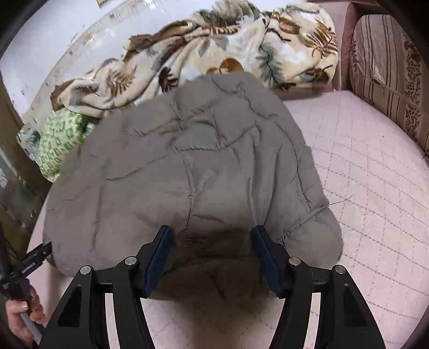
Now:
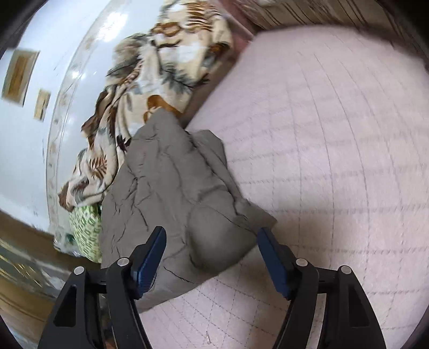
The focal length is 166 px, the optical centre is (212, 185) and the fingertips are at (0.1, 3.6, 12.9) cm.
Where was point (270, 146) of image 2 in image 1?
[344, 189]
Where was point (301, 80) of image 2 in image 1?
[379, 157]
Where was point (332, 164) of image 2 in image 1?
[384, 235]
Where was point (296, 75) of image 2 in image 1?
[376, 150]
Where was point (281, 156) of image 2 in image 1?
[351, 204]
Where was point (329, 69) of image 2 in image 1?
[399, 166]
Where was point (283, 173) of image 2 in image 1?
[349, 218]
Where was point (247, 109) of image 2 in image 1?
[327, 143]
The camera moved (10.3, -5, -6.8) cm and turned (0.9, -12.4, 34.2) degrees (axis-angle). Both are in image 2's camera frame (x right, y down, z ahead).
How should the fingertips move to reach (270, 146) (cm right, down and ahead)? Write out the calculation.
Match in image 1: (344, 189)
Lens distortion: too large to triangulate
Estimated depth ≈ 19.0 cm
Right of the camera ≈ 7.2 cm
Down from the camera ≈ -4.8 cm
From the fingertips = (right, down, depth) − fingertips = (7.2, -4.8, 19.0) − (0.1, 3.6, 12.9) = (7.1, -8.4, 6.1) cm
Would the fingertips close on that exact spot? no
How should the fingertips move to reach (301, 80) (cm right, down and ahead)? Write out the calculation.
Match in image 1: (379, 157)
Lens distortion: too large to triangulate
Estimated depth ≈ 17.5 cm
Right of the camera ≈ 12.8 cm
Down from the camera ≈ -14.9 cm
From the fingertips = (right, down, depth) − fingertips = (12.8, -14.9, 17.5) − (0.1, 3.6, 12.9) = (12.7, -18.5, 4.6) cm
Would the fingertips close on that exact spot? no
